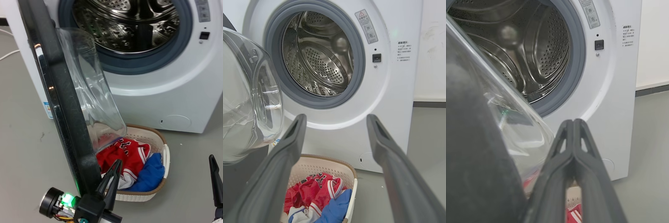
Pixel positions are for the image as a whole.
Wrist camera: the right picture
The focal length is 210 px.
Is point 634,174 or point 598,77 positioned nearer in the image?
point 598,77

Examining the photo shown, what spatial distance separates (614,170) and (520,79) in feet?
1.69

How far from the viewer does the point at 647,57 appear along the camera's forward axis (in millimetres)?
1169

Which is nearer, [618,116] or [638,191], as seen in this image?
[618,116]

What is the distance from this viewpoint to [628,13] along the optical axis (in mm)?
445

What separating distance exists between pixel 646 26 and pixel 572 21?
81.2 cm

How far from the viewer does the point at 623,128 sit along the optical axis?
596mm

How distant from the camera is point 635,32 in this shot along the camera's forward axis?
469 mm

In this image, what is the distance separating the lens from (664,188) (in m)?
0.67

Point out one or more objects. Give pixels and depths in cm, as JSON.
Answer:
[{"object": "warning sticker", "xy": [587, 8], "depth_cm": 44.7}]

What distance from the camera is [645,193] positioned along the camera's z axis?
0.67 m

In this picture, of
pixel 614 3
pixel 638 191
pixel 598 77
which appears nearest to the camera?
pixel 614 3

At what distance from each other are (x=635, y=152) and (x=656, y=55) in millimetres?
650

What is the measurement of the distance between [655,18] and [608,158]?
0.86 m

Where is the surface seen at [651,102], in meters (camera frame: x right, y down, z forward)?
(0.557, -0.053, 1.197)

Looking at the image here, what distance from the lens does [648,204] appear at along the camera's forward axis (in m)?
0.63

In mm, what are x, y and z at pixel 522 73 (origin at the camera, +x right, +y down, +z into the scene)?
(-144, -155, 873)

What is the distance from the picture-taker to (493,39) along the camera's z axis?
0.80m
